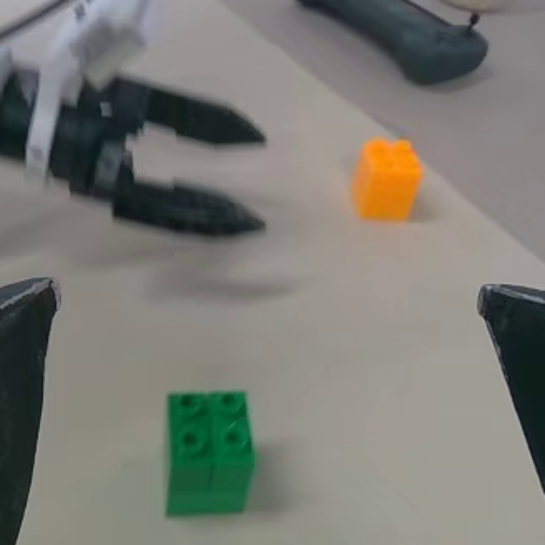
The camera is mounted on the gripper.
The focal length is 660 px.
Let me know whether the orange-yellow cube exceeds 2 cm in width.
Yes.

